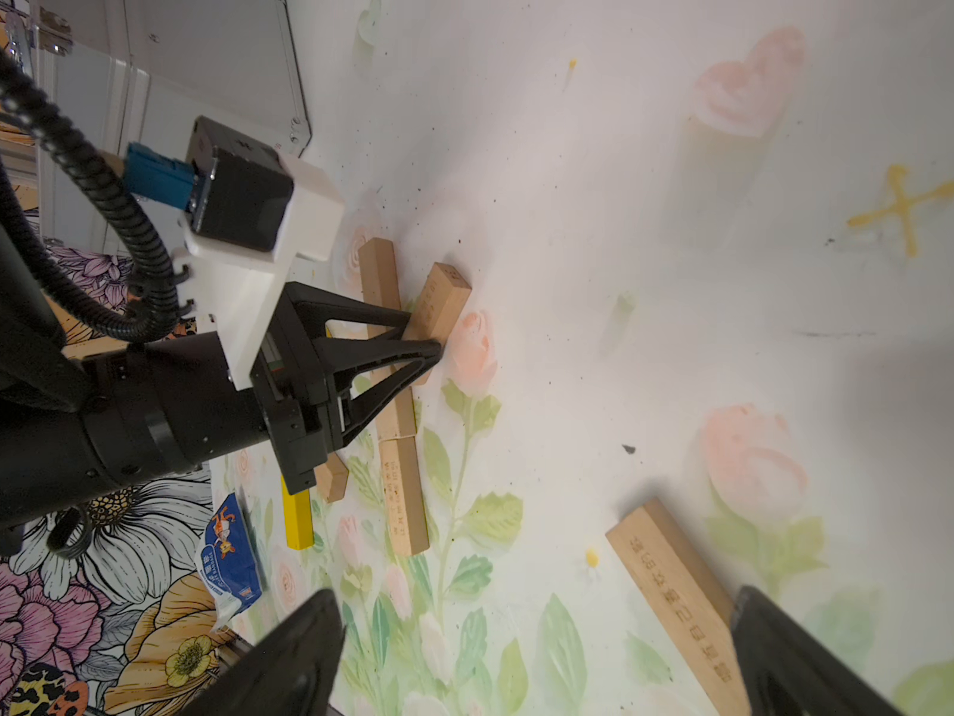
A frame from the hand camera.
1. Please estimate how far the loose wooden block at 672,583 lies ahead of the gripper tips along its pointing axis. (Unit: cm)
4.6 centimeters
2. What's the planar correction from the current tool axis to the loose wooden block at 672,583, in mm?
Right by 54 millimeters; down by 53 millimeters
